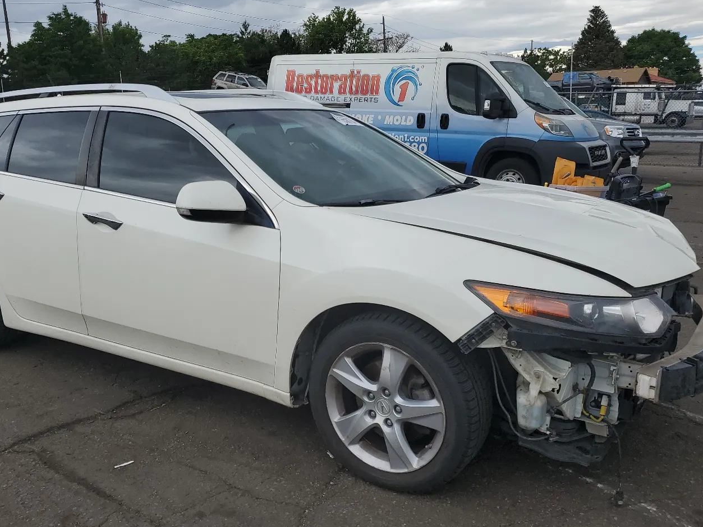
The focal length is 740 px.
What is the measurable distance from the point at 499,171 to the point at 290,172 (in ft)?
24.0

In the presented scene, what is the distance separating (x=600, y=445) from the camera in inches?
117

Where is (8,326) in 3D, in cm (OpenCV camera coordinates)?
(-219, 40, 460)

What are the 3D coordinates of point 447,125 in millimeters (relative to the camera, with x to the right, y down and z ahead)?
(1351, -1952, 10551)

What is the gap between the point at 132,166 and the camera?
3.89 metres

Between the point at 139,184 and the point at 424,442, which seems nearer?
the point at 424,442

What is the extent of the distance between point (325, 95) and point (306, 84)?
1.28 feet

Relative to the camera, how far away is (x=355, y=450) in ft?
10.6

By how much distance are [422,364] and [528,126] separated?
7.82 m

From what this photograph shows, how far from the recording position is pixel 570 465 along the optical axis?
343 cm

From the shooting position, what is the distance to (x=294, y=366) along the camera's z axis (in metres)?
3.33

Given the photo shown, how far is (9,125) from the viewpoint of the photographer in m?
4.60

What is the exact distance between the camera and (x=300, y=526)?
292cm

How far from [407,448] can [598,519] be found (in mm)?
804

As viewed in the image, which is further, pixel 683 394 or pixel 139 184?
pixel 139 184

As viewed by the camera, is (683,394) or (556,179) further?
(556,179)

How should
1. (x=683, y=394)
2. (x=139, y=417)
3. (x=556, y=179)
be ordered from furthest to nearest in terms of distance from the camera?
1. (x=556, y=179)
2. (x=139, y=417)
3. (x=683, y=394)

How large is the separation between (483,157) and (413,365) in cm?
778

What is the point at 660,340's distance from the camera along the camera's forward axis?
277cm

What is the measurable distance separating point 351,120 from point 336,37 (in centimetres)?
6614

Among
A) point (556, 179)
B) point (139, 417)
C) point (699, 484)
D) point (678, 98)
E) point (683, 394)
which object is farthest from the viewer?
point (678, 98)

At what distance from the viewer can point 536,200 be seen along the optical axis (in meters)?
3.82

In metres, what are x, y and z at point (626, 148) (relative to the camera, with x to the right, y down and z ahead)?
(3.81, -1.60, 10.46)
